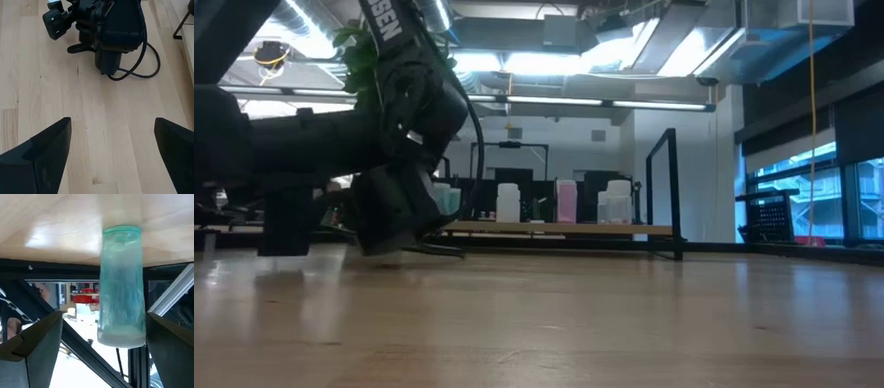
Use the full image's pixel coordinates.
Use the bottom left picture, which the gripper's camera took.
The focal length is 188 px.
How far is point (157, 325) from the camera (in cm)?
8.8
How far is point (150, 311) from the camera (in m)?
0.32
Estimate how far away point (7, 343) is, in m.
0.07
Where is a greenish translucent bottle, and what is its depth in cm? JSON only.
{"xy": [121, 287], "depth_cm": 10.0}
